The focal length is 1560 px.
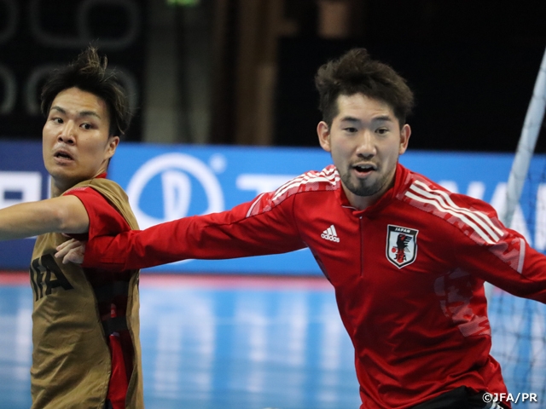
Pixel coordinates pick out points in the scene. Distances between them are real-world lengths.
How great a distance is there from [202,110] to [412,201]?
2252 cm

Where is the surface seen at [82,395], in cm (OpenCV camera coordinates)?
(-63, 63, 512)

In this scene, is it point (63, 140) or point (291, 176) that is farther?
point (291, 176)

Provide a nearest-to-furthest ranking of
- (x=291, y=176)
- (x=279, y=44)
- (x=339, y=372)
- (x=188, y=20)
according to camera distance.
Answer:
1. (x=339, y=372)
2. (x=291, y=176)
3. (x=279, y=44)
4. (x=188, y=20)

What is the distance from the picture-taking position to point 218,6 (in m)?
26.5

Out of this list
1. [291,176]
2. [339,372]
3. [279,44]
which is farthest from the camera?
[279,44]

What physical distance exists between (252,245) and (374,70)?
87 cm

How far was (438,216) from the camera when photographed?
197 inches

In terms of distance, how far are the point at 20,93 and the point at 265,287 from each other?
246 inches

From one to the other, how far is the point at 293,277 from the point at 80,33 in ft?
18.5

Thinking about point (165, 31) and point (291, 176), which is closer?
point (291, 176)

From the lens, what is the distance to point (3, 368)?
10742mm

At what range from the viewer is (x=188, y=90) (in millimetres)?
27469

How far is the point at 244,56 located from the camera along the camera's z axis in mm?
27266

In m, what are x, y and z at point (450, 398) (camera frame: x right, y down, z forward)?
(0.58, 0.64, 5.12)

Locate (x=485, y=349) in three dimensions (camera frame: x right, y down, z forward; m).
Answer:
(0.72, 0.49, 5.30)

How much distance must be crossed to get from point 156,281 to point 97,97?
1127 centimetres

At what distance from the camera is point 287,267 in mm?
17766

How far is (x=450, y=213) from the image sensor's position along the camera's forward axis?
16.4 ft

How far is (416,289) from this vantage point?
5.12 meters

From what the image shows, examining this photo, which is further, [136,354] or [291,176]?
[291,176]

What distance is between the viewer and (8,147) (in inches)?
669

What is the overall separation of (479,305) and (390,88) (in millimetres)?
800
